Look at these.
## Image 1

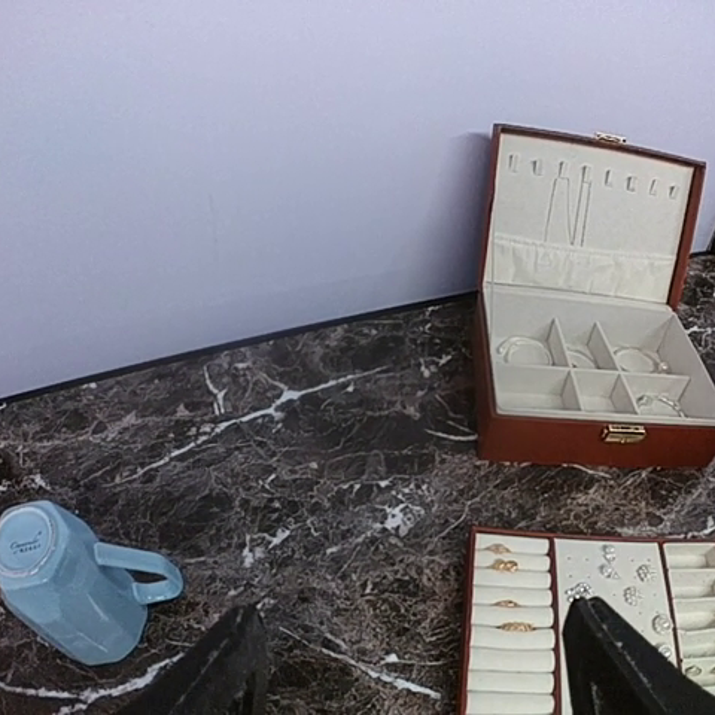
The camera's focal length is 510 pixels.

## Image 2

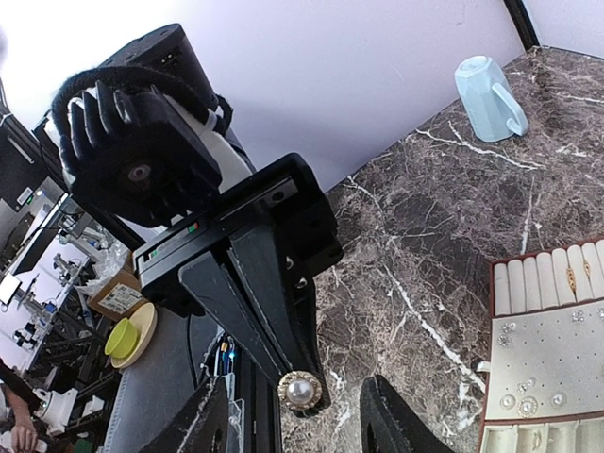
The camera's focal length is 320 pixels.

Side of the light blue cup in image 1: left.
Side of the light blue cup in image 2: right.
